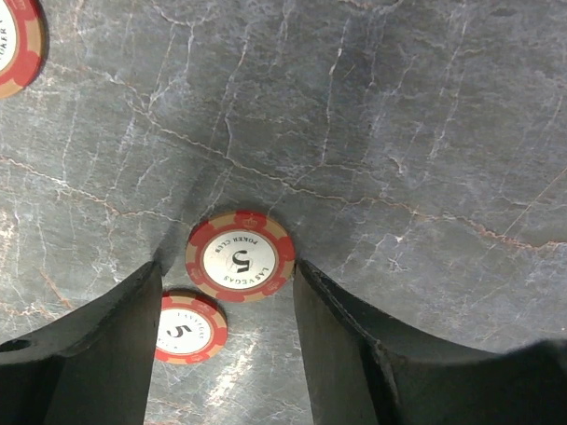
Work out how far the gripper fingertips are from the red-and-white poker chip located at column 193, row 323.
Around 31 mm to the red-and-white poker chip located at column 193, row 323.
